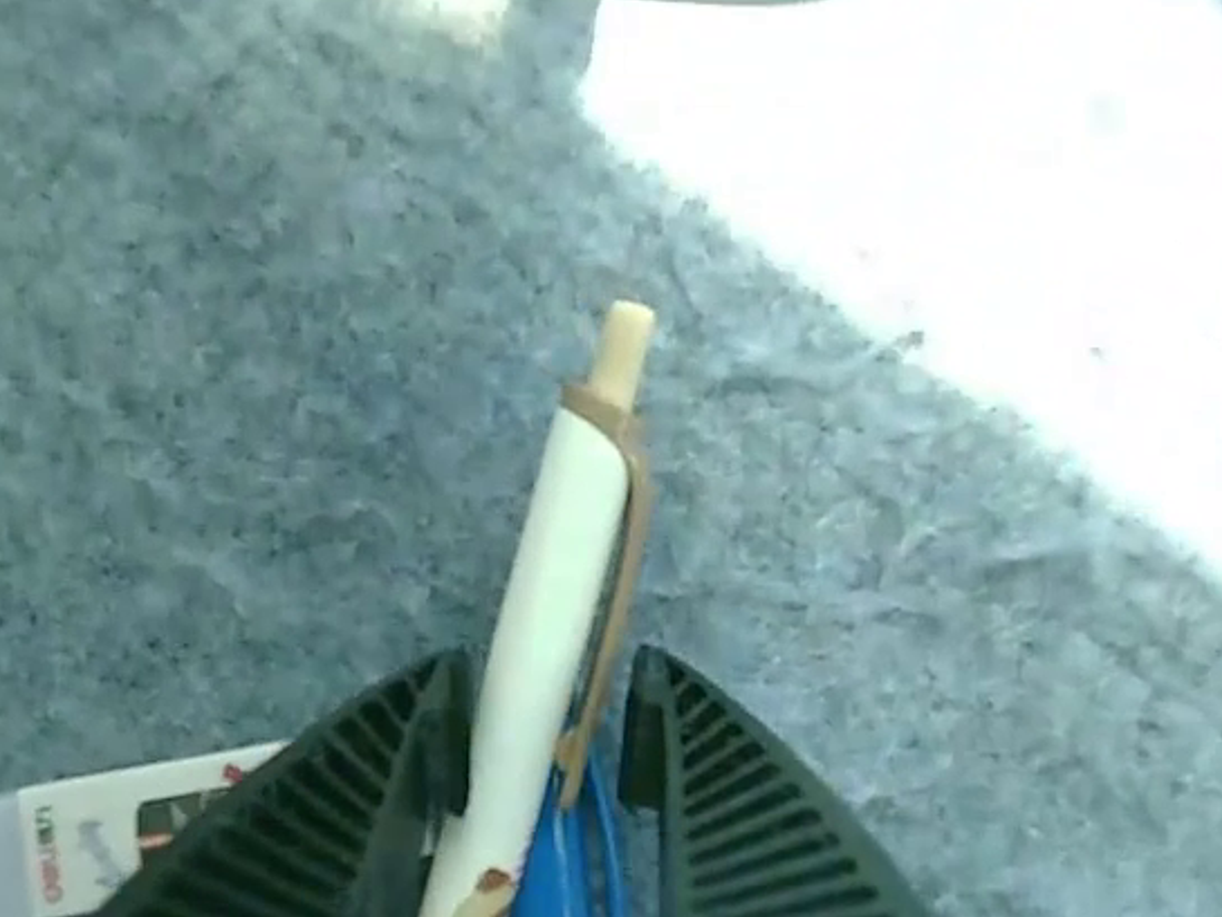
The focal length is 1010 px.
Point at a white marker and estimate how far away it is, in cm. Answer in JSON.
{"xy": [584, 485], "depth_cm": 11.3}
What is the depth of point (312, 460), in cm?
14.1
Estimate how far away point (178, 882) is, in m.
0.087
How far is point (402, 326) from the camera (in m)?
0.142
